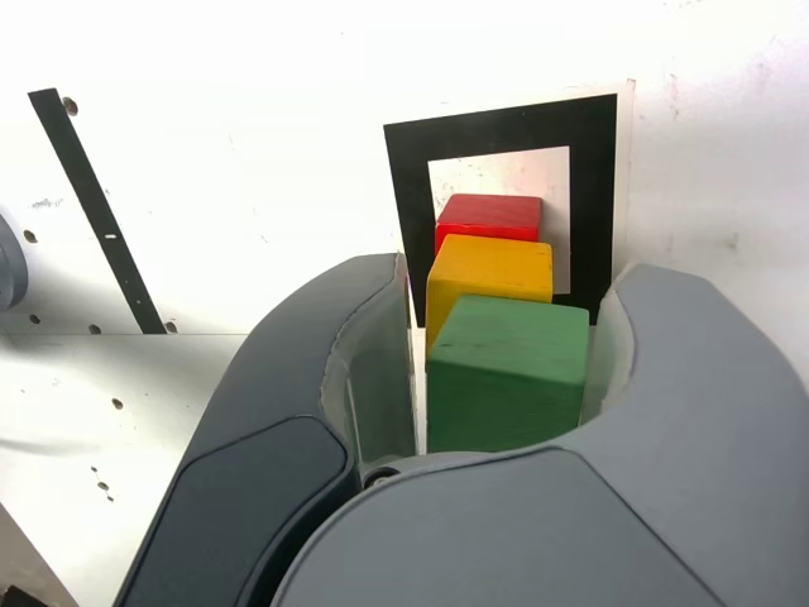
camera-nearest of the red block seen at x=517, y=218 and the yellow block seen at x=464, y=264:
The yellow block
